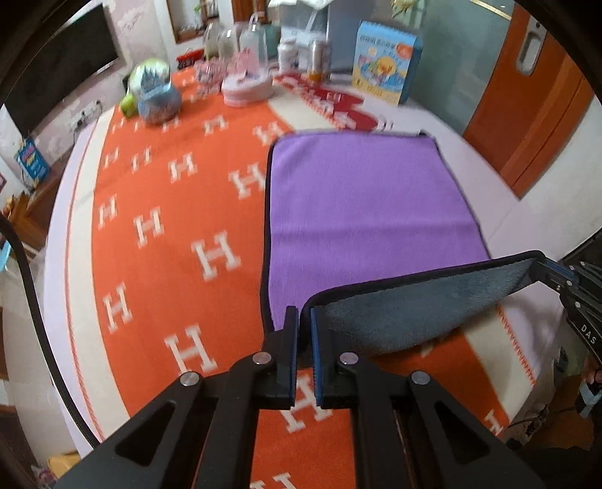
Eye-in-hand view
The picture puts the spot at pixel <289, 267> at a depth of 0.23 m.
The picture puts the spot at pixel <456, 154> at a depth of 0.33 m.
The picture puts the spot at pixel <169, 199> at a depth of 0.28 m.
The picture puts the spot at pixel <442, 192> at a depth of 0.28 m.
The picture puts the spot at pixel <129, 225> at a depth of 0.26 m.
